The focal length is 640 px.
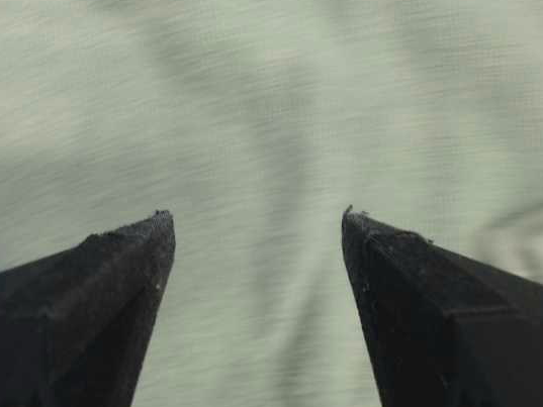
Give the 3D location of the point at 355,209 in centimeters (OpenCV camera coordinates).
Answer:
(3.0, 0.2, 23.5)

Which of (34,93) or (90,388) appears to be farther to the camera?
(34,93)

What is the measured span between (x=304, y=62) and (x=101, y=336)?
0.128 metres

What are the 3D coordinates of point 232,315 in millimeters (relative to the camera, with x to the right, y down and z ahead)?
(-15, 42, 238)

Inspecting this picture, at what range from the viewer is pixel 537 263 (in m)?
0.241

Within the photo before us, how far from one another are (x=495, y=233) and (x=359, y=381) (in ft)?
0.247

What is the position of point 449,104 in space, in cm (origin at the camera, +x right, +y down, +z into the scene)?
(6.3, -3.5, 23.0)

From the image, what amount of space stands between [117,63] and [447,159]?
0.121 meters

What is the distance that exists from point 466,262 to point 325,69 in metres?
0.121

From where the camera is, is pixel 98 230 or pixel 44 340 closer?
pixel 44 340

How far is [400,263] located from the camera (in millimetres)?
119

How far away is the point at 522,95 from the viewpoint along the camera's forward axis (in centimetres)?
23.1

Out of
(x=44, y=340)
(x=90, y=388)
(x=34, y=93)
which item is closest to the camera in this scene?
(x=44, y=340)

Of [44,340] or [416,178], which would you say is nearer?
[44,340]

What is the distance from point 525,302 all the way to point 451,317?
1.4 centimetres

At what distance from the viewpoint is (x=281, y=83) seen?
0.224 m

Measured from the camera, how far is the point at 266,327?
24.0cm

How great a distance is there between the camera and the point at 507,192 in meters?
0.236

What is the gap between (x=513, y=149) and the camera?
23.4 centimetres

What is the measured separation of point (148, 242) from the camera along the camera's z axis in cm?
13.8

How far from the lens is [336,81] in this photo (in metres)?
0.226

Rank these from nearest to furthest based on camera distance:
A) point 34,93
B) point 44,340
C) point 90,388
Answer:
point 44,340, point 90,388, point 34,93
